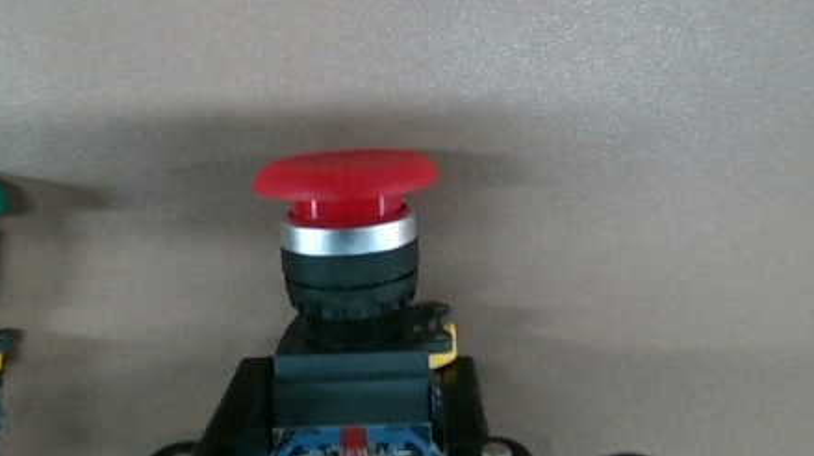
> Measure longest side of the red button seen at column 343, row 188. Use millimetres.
37
